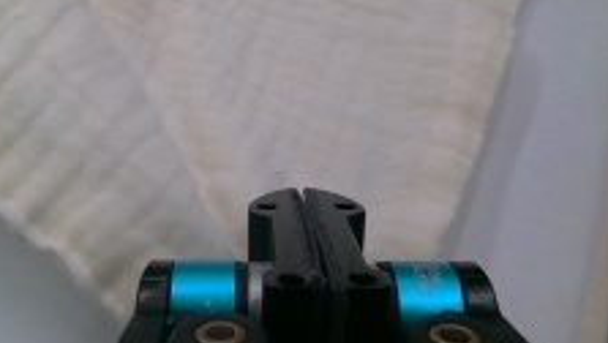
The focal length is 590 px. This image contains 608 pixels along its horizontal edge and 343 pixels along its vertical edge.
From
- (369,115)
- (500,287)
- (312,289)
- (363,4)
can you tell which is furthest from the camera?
(363,4)

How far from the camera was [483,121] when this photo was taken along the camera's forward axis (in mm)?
150

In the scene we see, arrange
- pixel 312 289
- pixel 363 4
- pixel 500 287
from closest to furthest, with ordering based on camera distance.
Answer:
pixel 312 289 < pixel 500 287 < pixel 363 4

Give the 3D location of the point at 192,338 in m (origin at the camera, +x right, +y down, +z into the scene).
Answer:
(-0.013, 0.020, 0.068)

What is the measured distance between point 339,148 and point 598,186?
0.193 feet

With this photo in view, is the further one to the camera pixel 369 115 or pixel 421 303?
pixel 369 115

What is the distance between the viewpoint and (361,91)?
6.07 inches

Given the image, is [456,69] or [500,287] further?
[456,69]

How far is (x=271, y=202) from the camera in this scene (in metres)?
0.102

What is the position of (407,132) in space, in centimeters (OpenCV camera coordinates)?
(2.5, -0.9, 14.8)

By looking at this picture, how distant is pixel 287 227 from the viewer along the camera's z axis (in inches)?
3.67

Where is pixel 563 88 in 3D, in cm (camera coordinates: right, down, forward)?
(6.4, -2.0, 15.6)

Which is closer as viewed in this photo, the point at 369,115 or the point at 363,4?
the point at 369,115

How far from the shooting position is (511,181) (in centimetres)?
14.1

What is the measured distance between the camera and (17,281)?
125 millimetres

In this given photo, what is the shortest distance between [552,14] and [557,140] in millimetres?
41

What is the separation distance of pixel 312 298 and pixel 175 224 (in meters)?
0.047

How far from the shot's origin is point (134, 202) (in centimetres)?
11.8

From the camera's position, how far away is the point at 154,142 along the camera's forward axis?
131 millimetres

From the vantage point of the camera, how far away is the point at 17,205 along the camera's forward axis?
13.0 cm

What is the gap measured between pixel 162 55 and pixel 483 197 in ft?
0.295

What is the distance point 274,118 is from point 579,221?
73mm

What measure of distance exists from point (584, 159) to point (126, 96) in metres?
0.109
